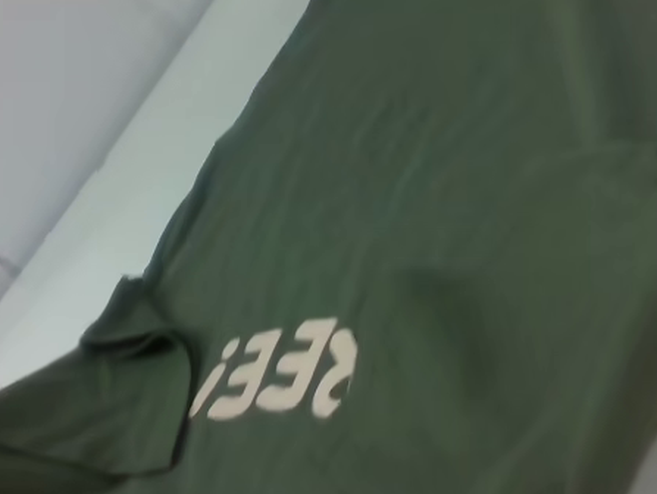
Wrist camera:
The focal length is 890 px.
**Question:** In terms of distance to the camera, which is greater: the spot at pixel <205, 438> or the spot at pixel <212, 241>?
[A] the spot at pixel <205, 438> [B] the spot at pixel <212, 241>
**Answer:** B

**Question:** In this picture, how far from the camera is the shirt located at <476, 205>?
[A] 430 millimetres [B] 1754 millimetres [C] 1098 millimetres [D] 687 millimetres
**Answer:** A

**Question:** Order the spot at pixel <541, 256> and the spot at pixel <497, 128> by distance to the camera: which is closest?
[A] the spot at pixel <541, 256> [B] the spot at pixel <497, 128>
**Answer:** A

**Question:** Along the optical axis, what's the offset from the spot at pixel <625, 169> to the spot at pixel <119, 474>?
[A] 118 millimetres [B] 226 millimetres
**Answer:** A

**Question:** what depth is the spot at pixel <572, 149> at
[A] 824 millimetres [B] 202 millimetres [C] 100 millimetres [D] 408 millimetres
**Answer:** D

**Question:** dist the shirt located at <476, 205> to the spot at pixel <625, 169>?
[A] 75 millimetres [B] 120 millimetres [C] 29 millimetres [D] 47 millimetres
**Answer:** A

